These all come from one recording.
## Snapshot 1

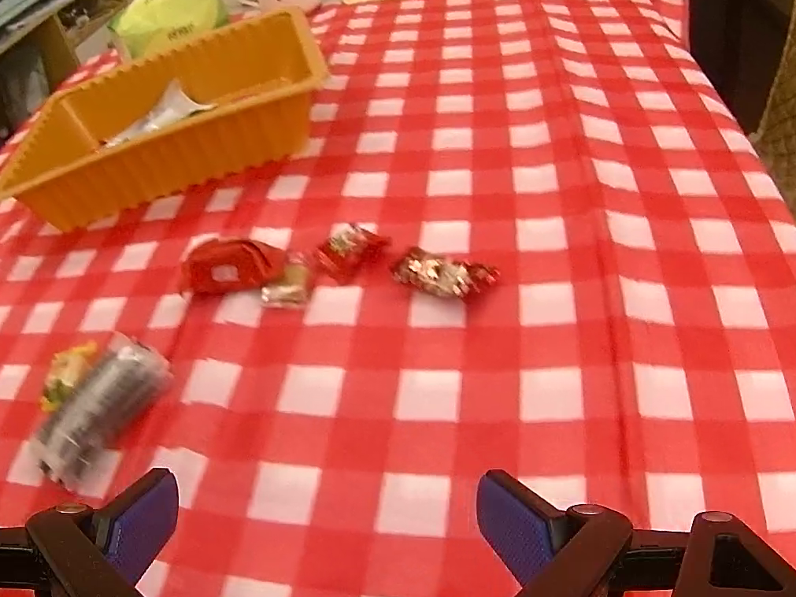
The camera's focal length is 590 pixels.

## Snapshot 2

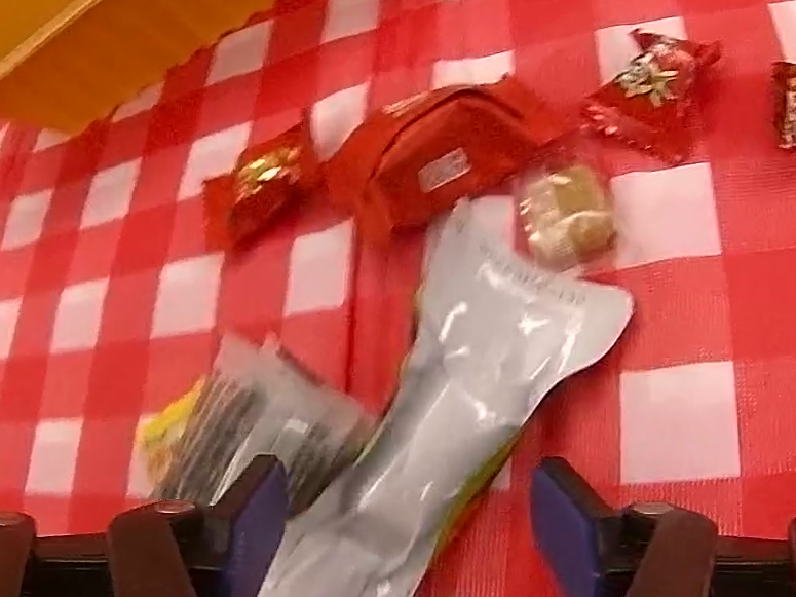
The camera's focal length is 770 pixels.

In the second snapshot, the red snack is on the right.
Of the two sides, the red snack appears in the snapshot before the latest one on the left.
